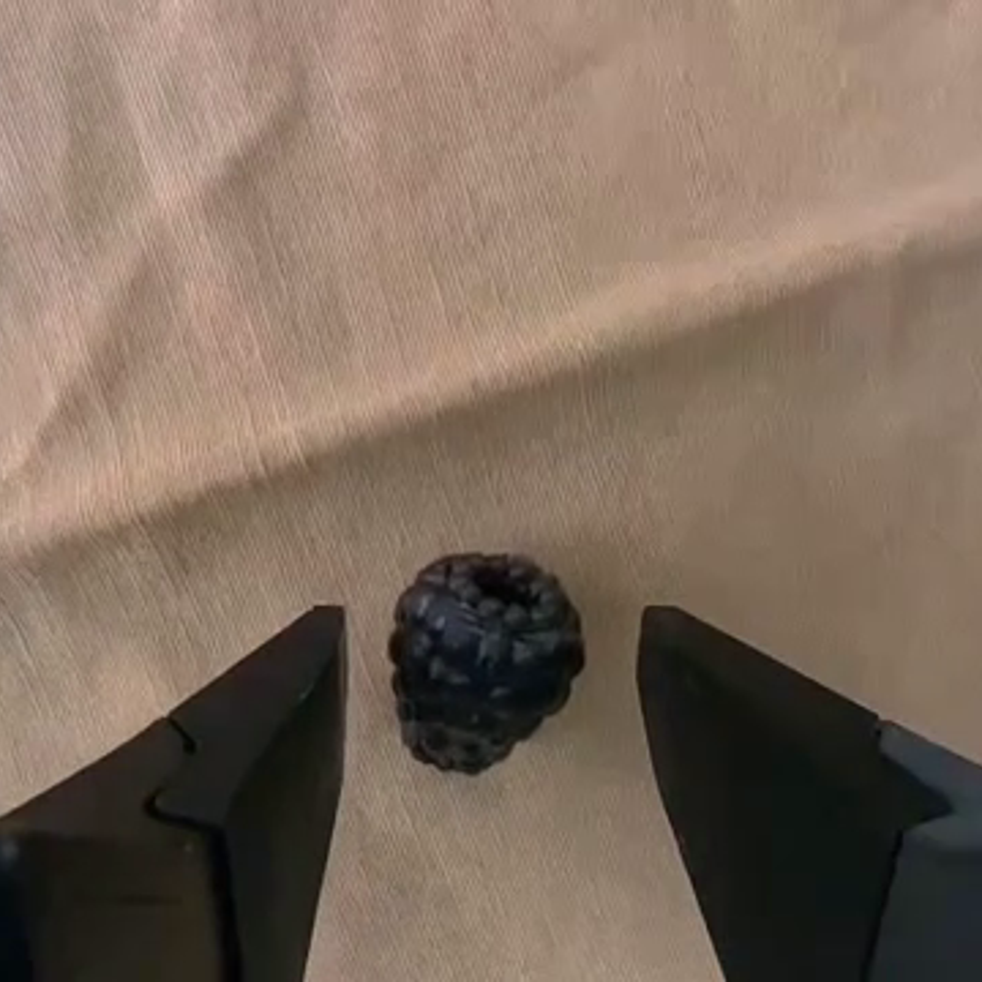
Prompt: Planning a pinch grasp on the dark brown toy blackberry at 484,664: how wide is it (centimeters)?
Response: about 2.2cm

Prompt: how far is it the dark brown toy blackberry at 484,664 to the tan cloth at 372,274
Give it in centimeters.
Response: about 5.0cm

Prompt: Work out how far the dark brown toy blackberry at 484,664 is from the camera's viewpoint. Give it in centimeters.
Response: about 10.0cm

